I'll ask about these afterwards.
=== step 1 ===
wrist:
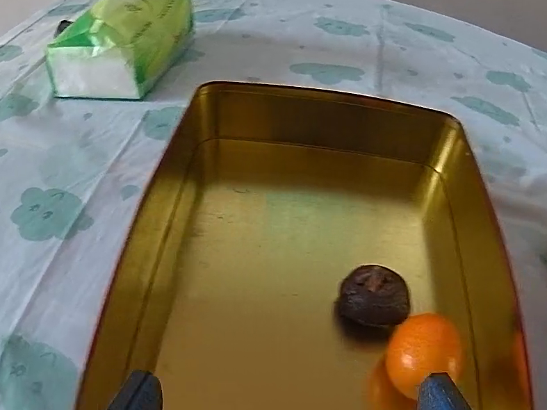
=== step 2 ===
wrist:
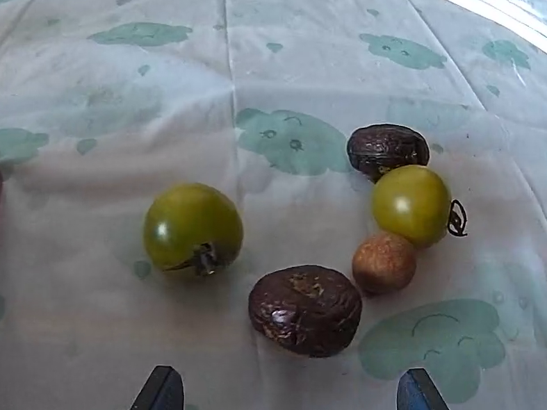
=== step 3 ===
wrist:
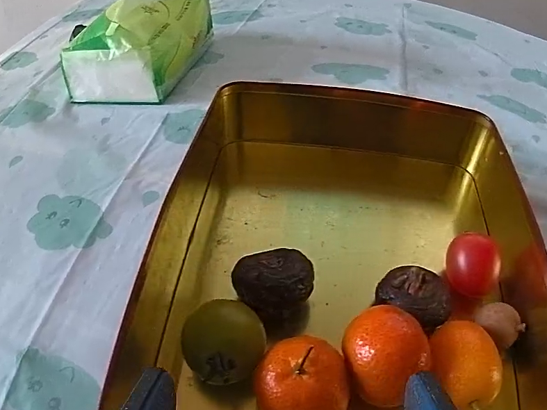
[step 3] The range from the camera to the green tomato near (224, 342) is seventeen centimetres.
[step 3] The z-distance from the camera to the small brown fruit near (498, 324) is eighteen centimetres.
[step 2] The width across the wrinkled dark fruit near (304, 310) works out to four centimetres.
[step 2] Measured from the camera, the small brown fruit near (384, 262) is sixteen centimetres away.
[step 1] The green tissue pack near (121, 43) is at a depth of twenty-nine centimetres.
